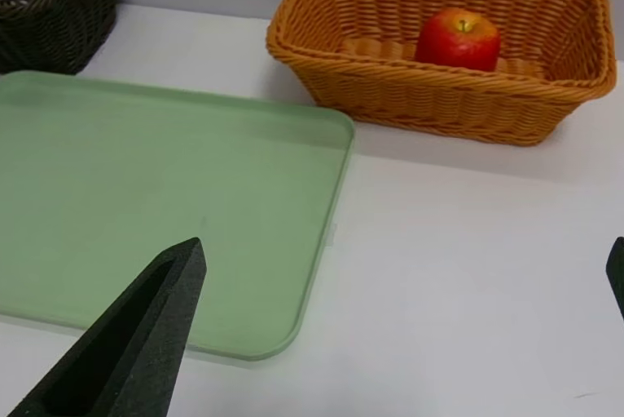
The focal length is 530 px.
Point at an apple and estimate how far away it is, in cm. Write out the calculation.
Position in the image: (458, 37)
Endpoints: (419, 32), (500, 44)
Size in pixels = √((500 - 419)² + (44 - 32)²) = 82 px
Real size ≈ 7.2 cm
Depth = focal length × real size / size in pixels = 530 × 7.2 / 82 = 46.5 cm
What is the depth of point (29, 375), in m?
0.365
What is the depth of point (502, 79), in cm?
41.3
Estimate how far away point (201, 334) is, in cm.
38.2
